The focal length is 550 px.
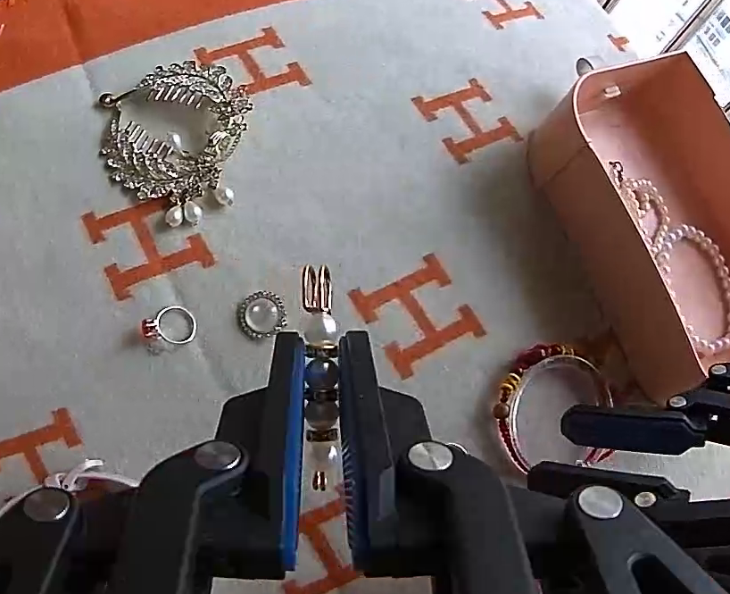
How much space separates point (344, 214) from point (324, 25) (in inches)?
4.53

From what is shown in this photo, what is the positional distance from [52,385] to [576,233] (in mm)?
252

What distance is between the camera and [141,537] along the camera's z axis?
6.5 centimetres

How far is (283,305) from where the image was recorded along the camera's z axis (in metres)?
0.228

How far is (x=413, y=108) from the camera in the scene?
27.1 centimetres

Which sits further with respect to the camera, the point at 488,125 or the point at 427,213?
the point at 488,125

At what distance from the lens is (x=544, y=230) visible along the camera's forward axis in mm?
268

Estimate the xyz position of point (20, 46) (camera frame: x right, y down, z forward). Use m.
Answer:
(-0.185, -0.130, 0.230)

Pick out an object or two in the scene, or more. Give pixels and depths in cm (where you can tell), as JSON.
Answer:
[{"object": "red stone", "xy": [171, 326], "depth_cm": 21.5}, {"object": "beaded safety-pin brooch", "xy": [320, 322]}]

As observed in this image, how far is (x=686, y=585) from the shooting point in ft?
0.187

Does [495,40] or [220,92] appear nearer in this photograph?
[220,92]

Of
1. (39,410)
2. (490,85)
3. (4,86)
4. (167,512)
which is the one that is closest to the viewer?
(167,512)

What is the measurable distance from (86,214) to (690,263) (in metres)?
0.322

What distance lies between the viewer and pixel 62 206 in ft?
0.709

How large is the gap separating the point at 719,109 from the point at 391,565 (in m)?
0.322

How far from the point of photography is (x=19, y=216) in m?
0.210

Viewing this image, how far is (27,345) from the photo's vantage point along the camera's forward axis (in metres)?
0.197

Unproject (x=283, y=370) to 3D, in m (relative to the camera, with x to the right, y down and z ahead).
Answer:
(-0.016, 0.014, 0.106)
